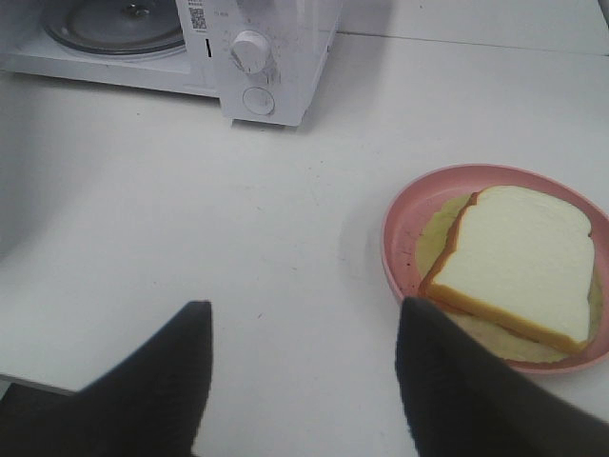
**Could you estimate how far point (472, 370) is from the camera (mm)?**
It's roughly 84 millimeters from the lens.

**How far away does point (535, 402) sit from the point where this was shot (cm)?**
The camera is 7.4 centimeters from point (535, 402).

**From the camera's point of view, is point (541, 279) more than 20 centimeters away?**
yes

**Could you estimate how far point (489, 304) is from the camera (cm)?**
I'd estimate 34.8 centimeters.

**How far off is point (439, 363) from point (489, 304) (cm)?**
They're about 28.0 centimeters apart.

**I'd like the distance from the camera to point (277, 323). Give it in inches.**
15.5 inches, roughly.

